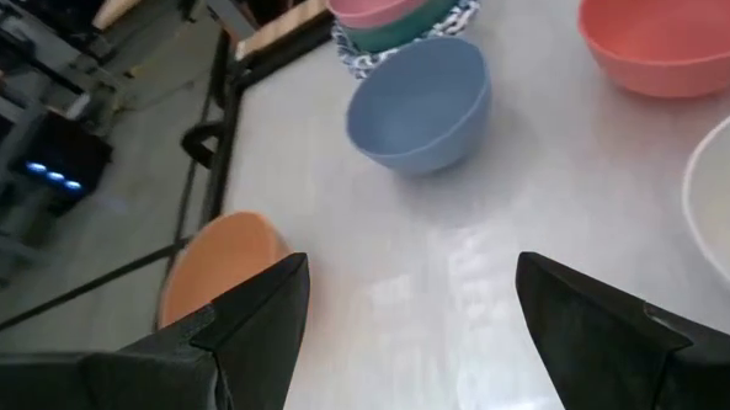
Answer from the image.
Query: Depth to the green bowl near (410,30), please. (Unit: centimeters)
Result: I'd say 42.4 centimeters.
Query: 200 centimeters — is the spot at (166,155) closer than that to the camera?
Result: no
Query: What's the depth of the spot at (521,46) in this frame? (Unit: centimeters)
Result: Its depth is about 44.8 centimeters.
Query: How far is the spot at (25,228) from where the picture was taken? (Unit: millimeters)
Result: It's 2887 millimeters away.
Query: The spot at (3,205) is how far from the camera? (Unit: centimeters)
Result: The camera is 281.3 centimeters from the spot at (3,205).
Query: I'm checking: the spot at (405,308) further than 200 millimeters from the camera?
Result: yes
